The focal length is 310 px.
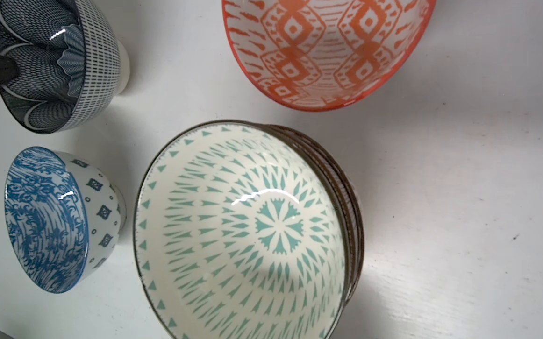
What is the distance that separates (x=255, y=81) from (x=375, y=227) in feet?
0.379

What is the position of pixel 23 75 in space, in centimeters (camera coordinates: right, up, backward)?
(-20.2, 7.2, -29.8)

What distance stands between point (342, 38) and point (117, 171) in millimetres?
242

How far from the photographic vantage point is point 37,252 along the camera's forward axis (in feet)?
1.063

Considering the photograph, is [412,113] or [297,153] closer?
[297,153]

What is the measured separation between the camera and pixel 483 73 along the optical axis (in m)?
0.165

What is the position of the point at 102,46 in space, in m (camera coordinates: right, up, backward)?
(-0.118, 0.081, -0.250)

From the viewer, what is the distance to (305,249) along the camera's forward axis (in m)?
0.187

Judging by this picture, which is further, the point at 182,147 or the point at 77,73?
the point at 77,73

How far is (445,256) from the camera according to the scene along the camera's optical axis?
0.181 metres

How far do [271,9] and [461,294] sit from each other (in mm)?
205

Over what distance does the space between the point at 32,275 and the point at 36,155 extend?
0.323 feet

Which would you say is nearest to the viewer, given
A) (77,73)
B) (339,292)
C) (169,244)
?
(339,292)

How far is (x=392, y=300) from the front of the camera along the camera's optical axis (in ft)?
0.658

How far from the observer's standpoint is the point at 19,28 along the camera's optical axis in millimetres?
296

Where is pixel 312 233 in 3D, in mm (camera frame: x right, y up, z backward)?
(25, -35, -183)

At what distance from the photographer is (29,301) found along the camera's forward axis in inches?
16.76

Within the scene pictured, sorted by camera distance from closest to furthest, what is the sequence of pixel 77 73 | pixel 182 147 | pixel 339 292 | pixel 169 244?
pixel 339 292, pixel 182 147, pixel 169 244, pixel 77 73

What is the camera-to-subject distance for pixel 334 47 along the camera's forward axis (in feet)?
0.654

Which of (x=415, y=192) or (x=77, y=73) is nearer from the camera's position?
(x=415, y=192)

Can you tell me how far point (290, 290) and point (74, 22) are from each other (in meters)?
0.284

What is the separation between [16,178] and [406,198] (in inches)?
13.26

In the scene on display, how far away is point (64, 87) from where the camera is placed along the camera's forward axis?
12.07 inches
